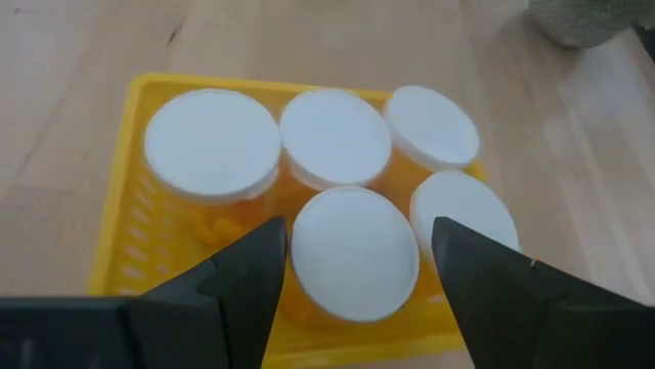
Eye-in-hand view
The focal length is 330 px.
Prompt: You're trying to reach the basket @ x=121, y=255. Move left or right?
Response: left

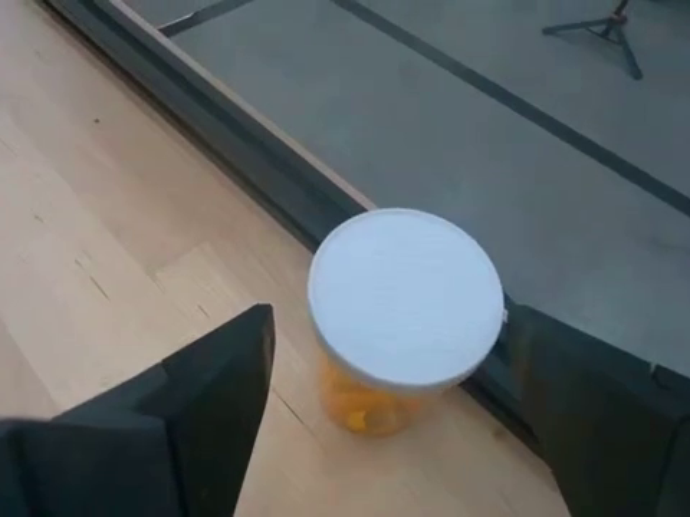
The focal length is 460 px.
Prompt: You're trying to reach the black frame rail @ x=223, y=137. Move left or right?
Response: left

